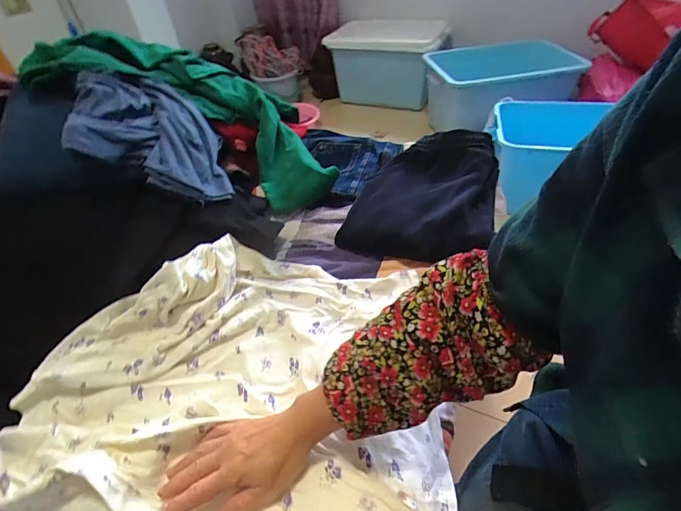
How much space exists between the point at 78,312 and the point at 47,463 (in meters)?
0.201

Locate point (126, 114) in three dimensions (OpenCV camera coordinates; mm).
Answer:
(-317, -207, 538)

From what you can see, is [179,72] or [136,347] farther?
[179,72]

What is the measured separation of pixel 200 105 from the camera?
2.304ft

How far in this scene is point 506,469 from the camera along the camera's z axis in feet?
1.208

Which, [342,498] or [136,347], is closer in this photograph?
[342,498]

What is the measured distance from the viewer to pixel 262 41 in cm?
192.5

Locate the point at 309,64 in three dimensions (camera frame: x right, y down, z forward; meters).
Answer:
(-0.175, -1.072, 2.045)

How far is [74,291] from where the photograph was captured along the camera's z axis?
0.524 metres

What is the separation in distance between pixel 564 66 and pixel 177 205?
181.1cm

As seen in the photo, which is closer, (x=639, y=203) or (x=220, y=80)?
(x=639, y=203)

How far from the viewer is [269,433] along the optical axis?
36.6cm

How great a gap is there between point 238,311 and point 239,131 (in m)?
0.385

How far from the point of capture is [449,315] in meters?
0.294

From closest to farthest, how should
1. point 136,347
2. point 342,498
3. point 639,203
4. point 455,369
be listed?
point 639,203
point 455,369
point 342,498
point 136,347

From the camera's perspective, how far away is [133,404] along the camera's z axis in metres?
0.454

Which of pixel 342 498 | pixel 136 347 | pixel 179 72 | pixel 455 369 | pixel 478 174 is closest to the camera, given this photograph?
pixel 455 369

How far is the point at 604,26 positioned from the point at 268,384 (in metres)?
1.987

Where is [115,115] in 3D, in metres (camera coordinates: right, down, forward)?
(-0.326, -0.203, 0.527)

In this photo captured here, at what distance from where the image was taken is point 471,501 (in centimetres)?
37.9

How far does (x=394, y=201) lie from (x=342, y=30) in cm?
159.2

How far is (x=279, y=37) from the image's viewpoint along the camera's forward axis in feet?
6.541

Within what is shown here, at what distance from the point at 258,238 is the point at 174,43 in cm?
169.0
